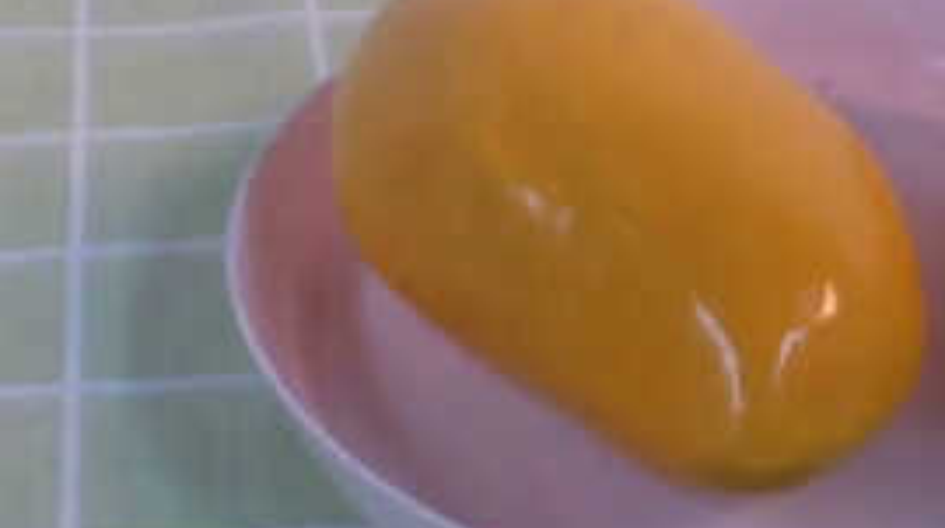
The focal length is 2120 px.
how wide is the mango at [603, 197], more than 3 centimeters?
yes

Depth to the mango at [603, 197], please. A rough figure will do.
30 centimeters

